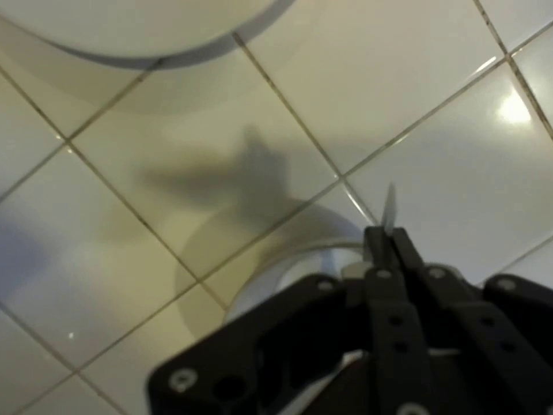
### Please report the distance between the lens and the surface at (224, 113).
Depth: 9.6 inches.

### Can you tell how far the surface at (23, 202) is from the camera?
I'd say 10.5 inches.

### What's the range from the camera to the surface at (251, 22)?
The camera is 8.9 inches from the surface at (251, 22).

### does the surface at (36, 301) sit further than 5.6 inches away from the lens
Yep

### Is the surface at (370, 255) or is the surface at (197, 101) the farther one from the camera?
That would be the surface at (197, 101).

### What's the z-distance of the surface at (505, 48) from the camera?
Maybe 8.8 inches.

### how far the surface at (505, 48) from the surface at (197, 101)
6.8 inches or so.

